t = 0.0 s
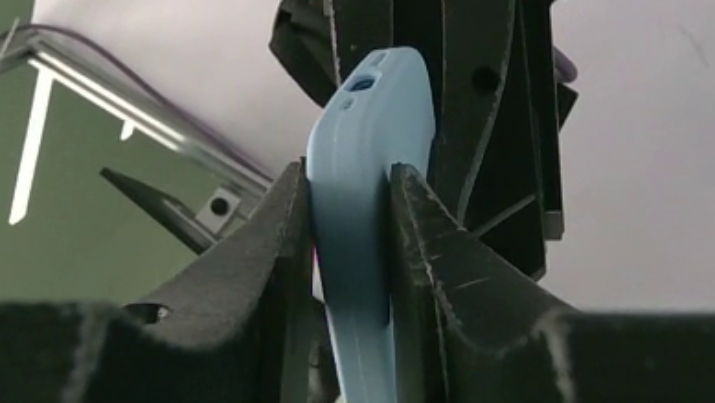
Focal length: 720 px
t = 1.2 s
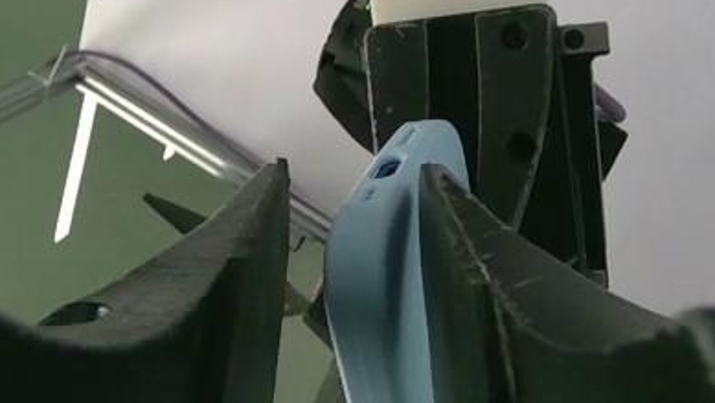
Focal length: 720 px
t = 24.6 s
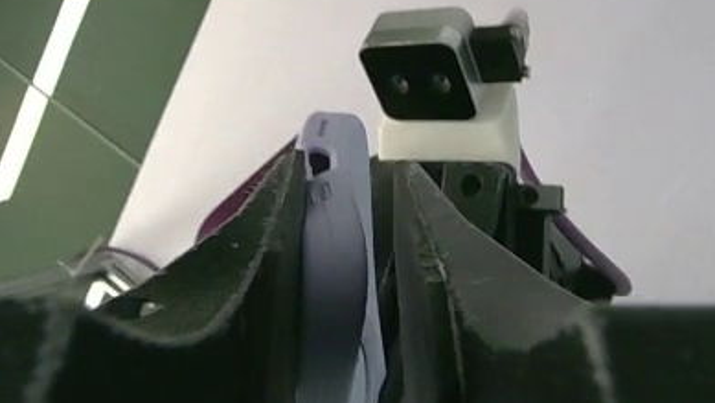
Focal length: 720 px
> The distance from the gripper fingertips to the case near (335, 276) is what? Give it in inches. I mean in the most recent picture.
0.9
